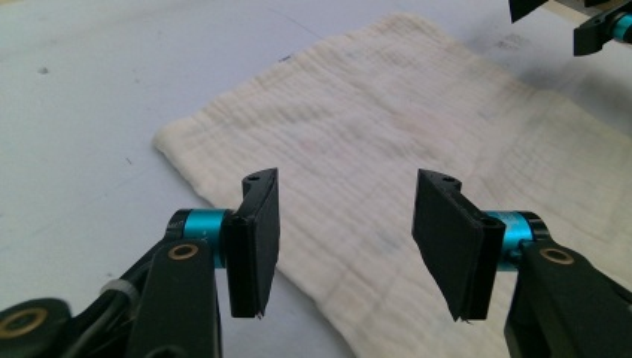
Where in the image can you see the cloth? It may not be in the frame, in which case answer missing. 388,127
Which is nearest the camera out of the spot at 125,199 and the spot at 87,63? spot at 125,199
